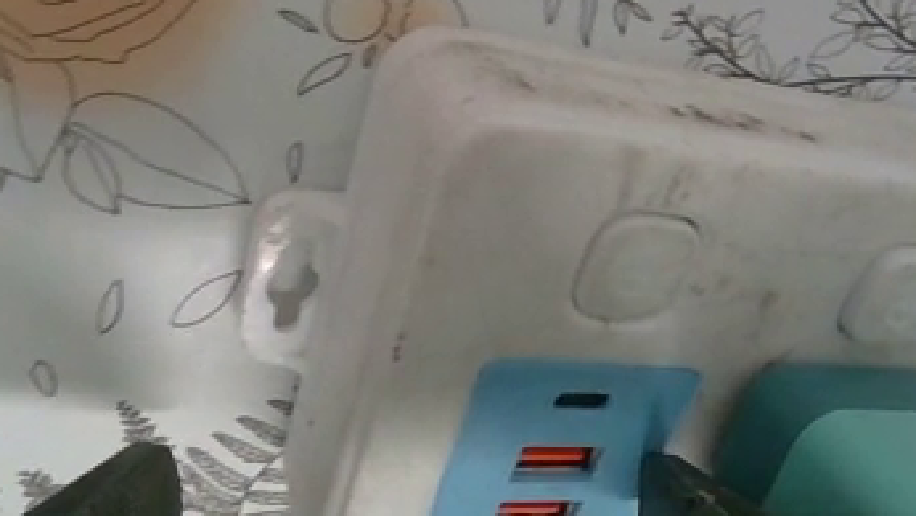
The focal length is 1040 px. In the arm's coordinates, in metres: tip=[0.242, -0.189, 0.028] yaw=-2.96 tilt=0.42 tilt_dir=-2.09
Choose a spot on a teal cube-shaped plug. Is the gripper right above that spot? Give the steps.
Teal cube-shaped plug: at (909, 469)
Going straight down, the gripper lands at: (403, 468)
Offset right in the picture ≈ 0.054 m
Offset up in the picture ≈ 0.016 m
Picture right, in the arm's axes = (cos(yaw), sin(yaw)) = (cos(-2.96), sin(-2.96)) = (-0.984, -0.181)
Picture up, in the arm's axes = (-sin(yaw), cos(yaw)) = (0.181, -0.984)
Move = offset right × picture right + offset up × picture up = 0.054 × (-0.984, -0.181) + 0.016 × (0.181, -0.984) = (-0.050, -0.026) m
Goal = tip + move = (0.242, -0.189) + (-0.050, -0.026) = (0.192, -0.215) m
Distance to move = √((-0.050)² + (-0.026)²) = 0.056 m
Lined up (within 0.02 m)? 0.056 ≥ 0.02, so no
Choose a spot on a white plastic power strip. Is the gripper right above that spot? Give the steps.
White plastic power strip: at (549, 205)
Going straight down, the gripper lands at: (403, 468)
Offset right in the picture ≈ 0.014 m
Offset up in the picture ≈ 0.044 m
Picture right, in the arm's axes = (cos(yaw), sin(yaw)) = (cos(-2.96), sin(-2.96)) = (-0.984, -0.181)
Picture up, in the arm's axes = (-sin(yaw), cos(yaw)) = (0.181, -0.984)
Move = offset right × picture right + offset up × picture up = 0.014 × (-0.984, -0.181) + 0.044 × (0.181, -0.984) = (-0.006, -0.046) m
Goal = tip + move = (0.242, -0.189) + (-0.006, -0.046) = (0.236, -0.235) m
Distance to move = √((-0.006)² + (-0.046)²) = 0.046 m
Lined up (within 0.02 m)? 0.046 ≥ 0.02, so no
